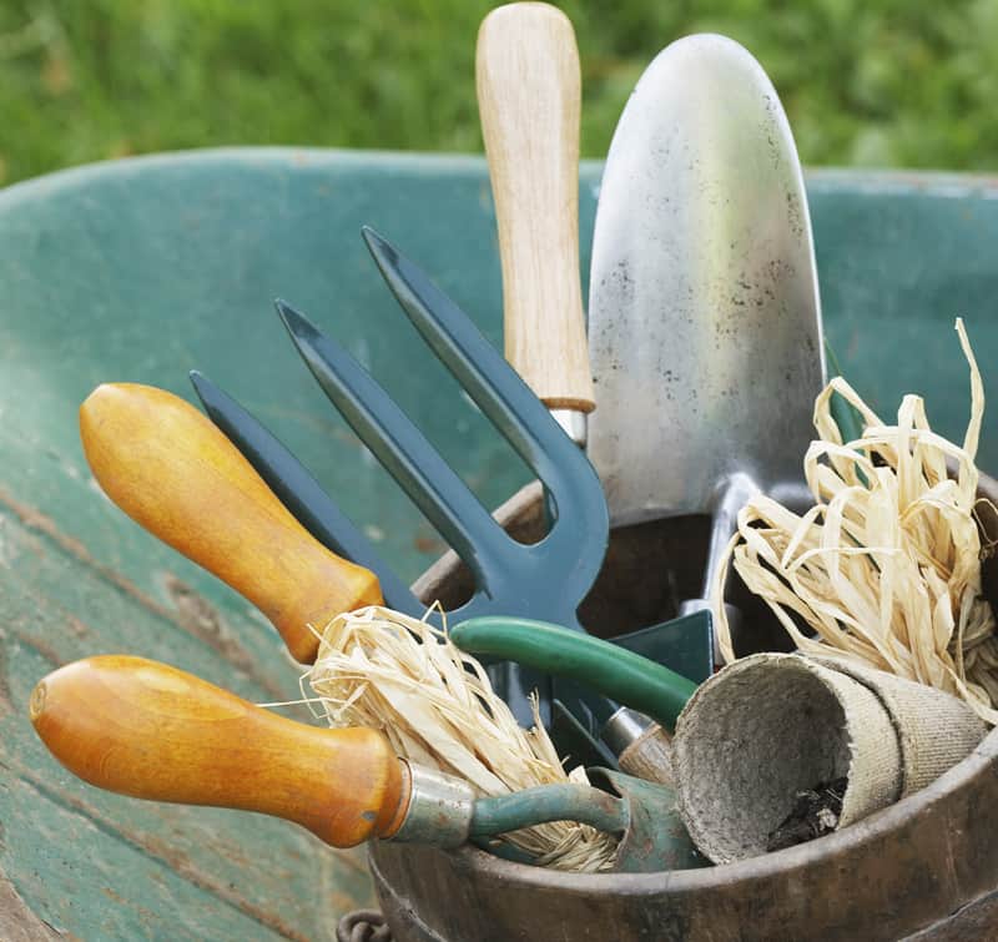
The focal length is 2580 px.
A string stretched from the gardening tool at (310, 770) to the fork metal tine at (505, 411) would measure 178 millimetres.
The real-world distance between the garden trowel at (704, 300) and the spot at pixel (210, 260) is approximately 266 millimetres.
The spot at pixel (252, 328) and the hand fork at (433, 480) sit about 298 millimetres from each other.
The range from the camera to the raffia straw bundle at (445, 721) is 755 millimetres.
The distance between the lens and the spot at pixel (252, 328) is 1113 millimetres.
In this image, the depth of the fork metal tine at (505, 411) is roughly 850 millimetres.
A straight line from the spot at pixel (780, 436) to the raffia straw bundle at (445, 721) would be 226 millimetres long.
